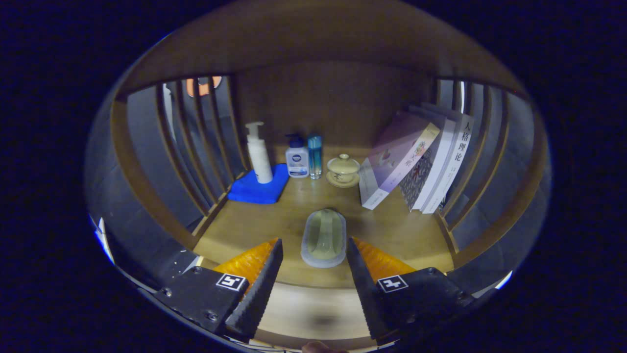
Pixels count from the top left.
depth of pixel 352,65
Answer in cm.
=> The depth is 26.8 cm.
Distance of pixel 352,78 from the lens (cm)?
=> Estimated at 29.3 cm.
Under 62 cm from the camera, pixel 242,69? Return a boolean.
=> True
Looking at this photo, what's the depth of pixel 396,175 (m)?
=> That's 0.266 m.
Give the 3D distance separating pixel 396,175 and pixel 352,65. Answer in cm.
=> Roughly 30.4 cm.
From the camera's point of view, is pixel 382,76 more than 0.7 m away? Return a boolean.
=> False
